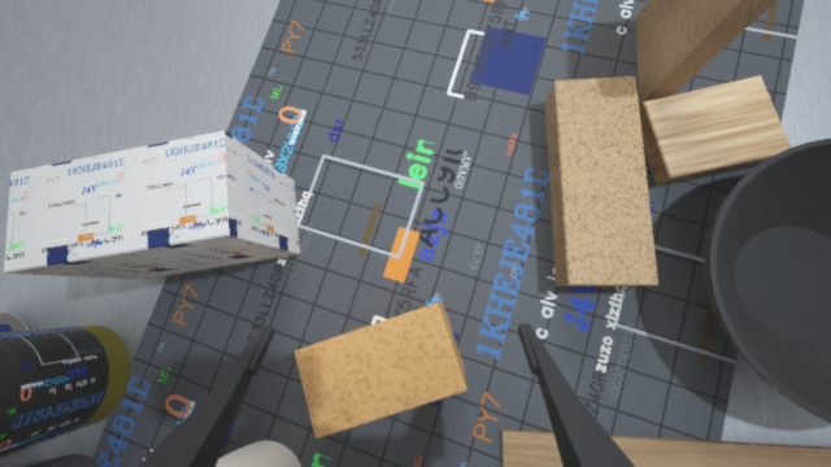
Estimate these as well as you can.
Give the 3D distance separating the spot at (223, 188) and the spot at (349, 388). 113 mm
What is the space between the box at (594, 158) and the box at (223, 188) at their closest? 166 mm
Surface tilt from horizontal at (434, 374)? 0 deg
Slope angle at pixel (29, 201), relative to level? 0 deg
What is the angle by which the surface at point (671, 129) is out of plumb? 90 deg
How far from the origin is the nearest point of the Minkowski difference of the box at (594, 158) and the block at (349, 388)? 70 mm
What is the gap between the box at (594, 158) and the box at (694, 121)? 8 mm
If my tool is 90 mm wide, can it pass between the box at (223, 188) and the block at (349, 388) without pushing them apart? No
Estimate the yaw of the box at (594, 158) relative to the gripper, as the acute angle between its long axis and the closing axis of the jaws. 89 deg
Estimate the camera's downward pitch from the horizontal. 78 deg
